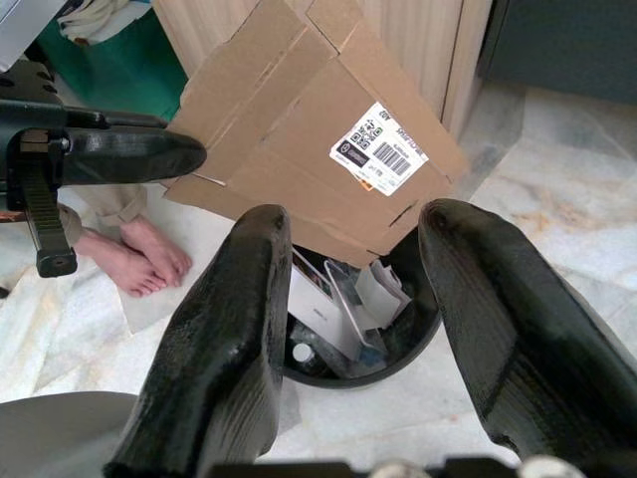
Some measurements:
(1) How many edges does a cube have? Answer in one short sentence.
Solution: A cube has twelve edges.
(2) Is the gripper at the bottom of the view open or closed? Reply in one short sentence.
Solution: The gripper is open.
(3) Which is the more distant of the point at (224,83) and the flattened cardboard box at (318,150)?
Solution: The flattened cardboard box at (318,150).
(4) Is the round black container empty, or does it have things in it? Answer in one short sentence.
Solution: It has several things in it.
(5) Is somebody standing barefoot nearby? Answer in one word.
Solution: Yes
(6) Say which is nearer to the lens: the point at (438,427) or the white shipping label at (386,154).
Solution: The white shipping label at (386,154) is closest.
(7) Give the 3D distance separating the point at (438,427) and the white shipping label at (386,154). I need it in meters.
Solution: Looks like 0.551 meters.
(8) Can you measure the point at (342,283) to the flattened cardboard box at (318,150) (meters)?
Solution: Approximately 0.413 meters.
